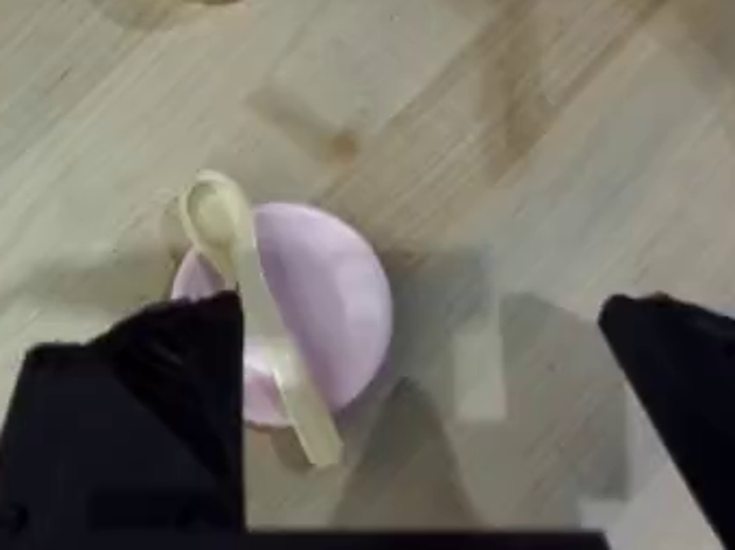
Operator: What is the distance between the camera and point (129, 200)? Tell me briefly.
Robot: Roughly 28.6 cm.
Operator: Does point (688, 81) fall at a range of less than 50 cm from the camera? True or false?
Robot: true
Operator: How far does point (9, 360) lie from the point of view of this shot? Tell me briefly.
Robot: 27.1 cm, roughly.
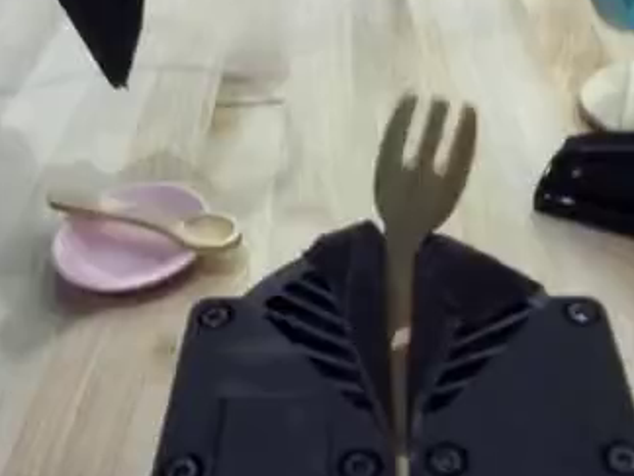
Operator: What is the distance between the camera and the spoon located at (153, 226)? Tell me briefly.
Robot: Roughly 36.8 cm.
Operator: Does point (67, 4) fall at a range of less than 20 cm from the camera? True or false?
Robot: false
Operator: How far does the plate located at (112, 255) lie from the point of view of this shot? Tell me briefly.
Robot: 37.4 cm, roughly.
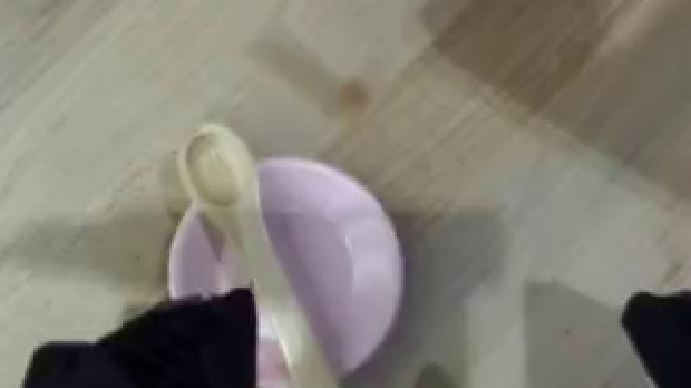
Operator: What is the distance between the camera and the spoon located at (264, 266)? Tell me briefly.
Robot: Roughly 26.5 cm.
Operator: Does the pink plate located at (346, 255) fall at a range of less than 20 cm from the camera? True or false?
Robot: false
Operator: How far does point (190, 128) lie from the point of view of this shot? Tell me briefly.
Robot: 28.8 cm, roughly.
